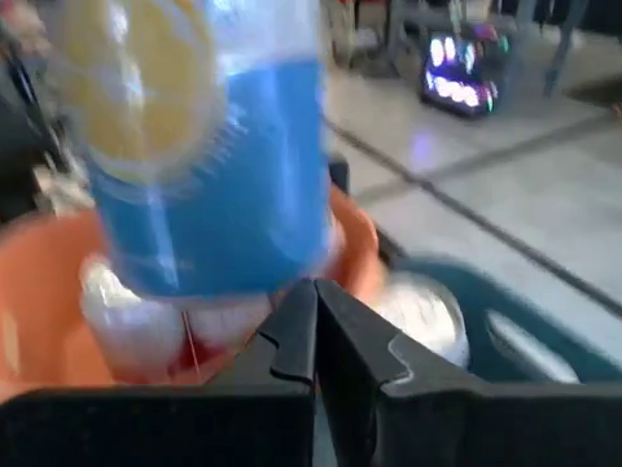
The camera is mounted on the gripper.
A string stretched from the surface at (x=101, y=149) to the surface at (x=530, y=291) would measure 185cm.
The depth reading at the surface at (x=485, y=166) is 248cm.
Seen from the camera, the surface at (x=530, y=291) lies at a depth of 169cm.
